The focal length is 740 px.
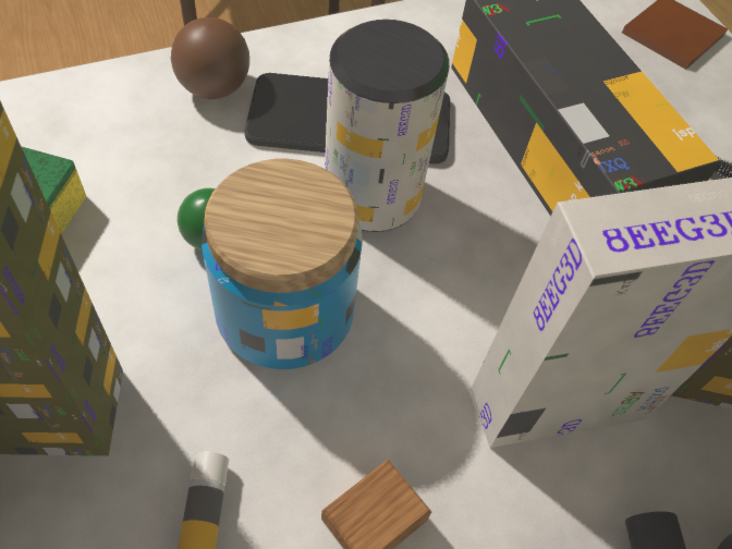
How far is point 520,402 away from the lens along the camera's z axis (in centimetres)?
36.0

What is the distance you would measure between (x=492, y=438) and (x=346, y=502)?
3.50 inches

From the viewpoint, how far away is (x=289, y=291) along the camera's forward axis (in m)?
0.358

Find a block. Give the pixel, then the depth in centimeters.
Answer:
[376, 511], 36.8 centimeters

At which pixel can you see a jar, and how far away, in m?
(282,261), 0.353 m

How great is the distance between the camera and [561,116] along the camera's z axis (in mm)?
461

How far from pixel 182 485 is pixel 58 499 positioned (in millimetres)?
64

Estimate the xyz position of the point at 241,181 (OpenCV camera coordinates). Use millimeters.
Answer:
(-65, -48, 378)

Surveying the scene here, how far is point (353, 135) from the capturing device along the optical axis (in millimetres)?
415

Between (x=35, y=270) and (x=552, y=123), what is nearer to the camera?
(x=35, y=270)

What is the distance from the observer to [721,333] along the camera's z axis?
0.341 m

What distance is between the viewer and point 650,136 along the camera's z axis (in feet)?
1.495

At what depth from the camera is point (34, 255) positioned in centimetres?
27.8

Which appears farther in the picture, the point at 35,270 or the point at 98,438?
the point at 98,438

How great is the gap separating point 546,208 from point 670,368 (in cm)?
17.0

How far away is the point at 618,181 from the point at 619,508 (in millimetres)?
181

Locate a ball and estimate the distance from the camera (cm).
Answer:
(210, 58), 50.0 cm

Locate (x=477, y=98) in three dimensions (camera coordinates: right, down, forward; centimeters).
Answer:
(8.3, -13.1, 55.4)

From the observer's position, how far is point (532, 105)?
487 mm

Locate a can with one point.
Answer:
(383, 117)
